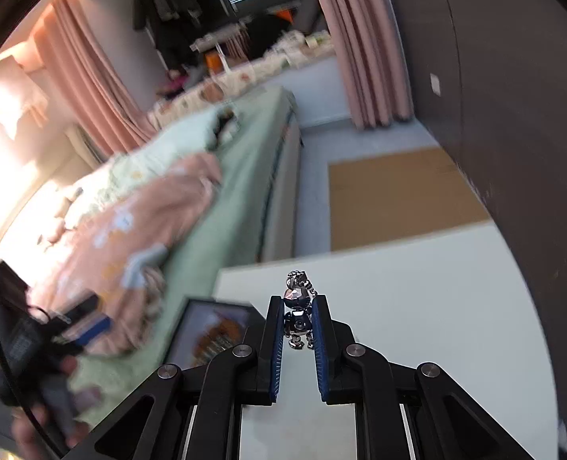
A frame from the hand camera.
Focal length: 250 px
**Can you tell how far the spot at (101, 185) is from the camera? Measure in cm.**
107.9 centimeters.

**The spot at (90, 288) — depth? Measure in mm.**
393 millimeters.

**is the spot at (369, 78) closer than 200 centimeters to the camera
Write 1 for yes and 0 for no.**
1

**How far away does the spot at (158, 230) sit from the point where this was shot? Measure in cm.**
49.3 centimeters.

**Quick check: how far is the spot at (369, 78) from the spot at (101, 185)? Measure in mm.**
1660 millimeters.

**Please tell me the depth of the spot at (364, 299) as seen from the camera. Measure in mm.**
279 millimeters.

